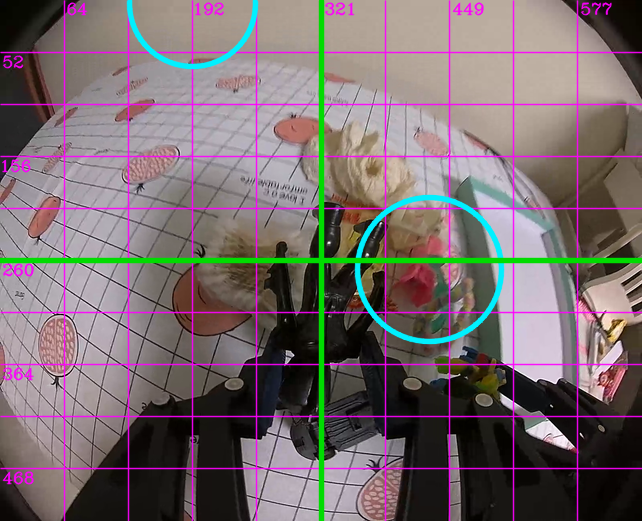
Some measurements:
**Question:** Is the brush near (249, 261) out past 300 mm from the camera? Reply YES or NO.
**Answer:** NO.

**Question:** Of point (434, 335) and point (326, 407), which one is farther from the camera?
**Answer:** Point (434, 335).

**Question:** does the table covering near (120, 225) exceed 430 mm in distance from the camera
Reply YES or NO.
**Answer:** NO.

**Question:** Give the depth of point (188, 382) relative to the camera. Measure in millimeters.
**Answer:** Roughly 144 mm.

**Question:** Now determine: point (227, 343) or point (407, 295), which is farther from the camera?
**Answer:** Point (407, 295).

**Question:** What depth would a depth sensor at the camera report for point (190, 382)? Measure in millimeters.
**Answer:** Roughly 144 mm.

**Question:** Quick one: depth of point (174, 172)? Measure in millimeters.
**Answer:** Roughly 205 mm.

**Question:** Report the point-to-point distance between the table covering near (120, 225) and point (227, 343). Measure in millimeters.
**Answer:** Roughly 157 mm.

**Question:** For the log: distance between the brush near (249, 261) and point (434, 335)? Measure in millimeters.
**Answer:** Roughly 161 mm.

